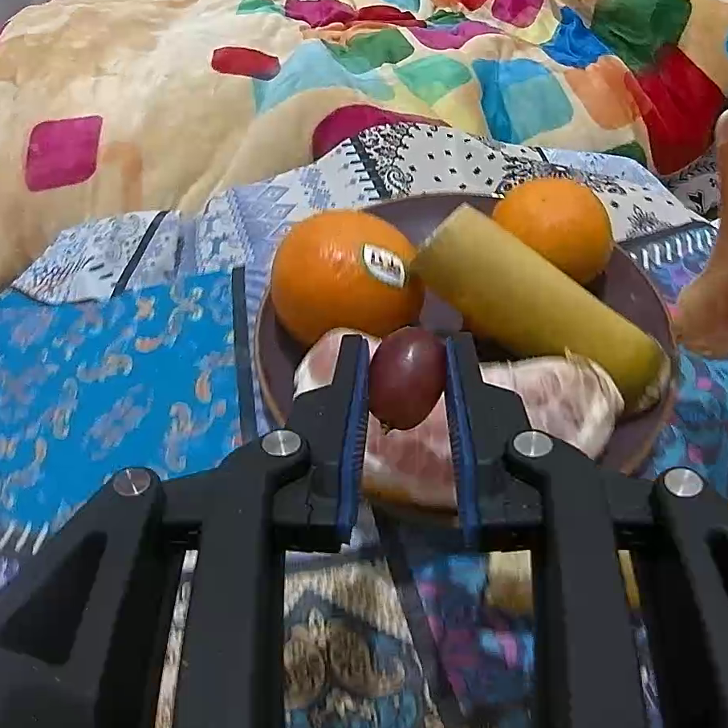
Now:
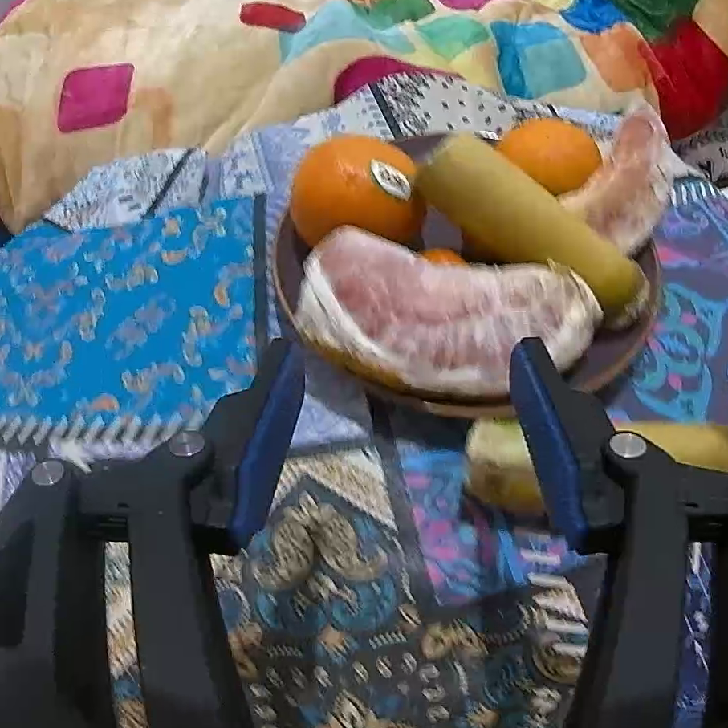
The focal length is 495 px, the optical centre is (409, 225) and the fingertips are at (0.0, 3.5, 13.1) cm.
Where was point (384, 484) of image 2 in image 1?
[395, 596]
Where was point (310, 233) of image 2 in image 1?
[295, 327]
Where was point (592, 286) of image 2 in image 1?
[612, 373]
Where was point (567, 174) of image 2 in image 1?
[574, 242]
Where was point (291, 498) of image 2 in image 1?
[297, 615]
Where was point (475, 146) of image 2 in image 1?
[474, 221]
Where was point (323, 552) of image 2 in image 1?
[336, 668]
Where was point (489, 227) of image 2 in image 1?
[496, 315]
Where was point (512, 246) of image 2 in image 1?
[522, 334]
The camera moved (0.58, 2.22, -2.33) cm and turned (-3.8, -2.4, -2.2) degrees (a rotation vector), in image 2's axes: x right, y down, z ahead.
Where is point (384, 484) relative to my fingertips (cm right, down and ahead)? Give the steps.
Same point in image 1: (395, 596)
Lens distortion: too large to triangulate
Depth ≈ 17.1 cm
Right of the camera ≈ -1.0 cm
Down from the camera ≈ 10.0 cm
From the fingertips = (right, down, depth) - fingertips = (-1.0, 10.0, 17.1) - (0.0, 3.5, 13.1) = (-1.0, 6.5, 4.0) cm
Between the fingers? no
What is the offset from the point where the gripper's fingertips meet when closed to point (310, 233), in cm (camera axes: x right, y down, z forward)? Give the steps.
Same point in image 1: (295, 327)
Lens distortion: small
Without the rotation = (295, 327) rotated by (3.8, 2.4, 2.2) degrees = (315, 289)
Shift in y = 289 - 233 = 56 px
Pixels from centre = 289 - 225 = 64 px
Depth = (focal length × move down - pixels from centre × move ahead) / shift = (495 × 2.22 - 64 × (-2.33)) / 56 = (1098.9 - (-149.12)) / 56 = 1248.02 / 56 = 22.3 cm
Right of the camera = (x - centre x) × depth / focal length = (310 - 409) × 22.3 / 495 = -4.5 cm
Down from the camera = (y - centre y) × depth / focal length = (233 - 225) × 22.3 / 495 = 0.4 cm
From the fingertips = (right, down, depth) - fingertips = (-4.5, 0.4, 22.3) - (0.0, 3.5, 13.1) = (-4.5, -3.1, 9.2) cm
Between the fingers? no
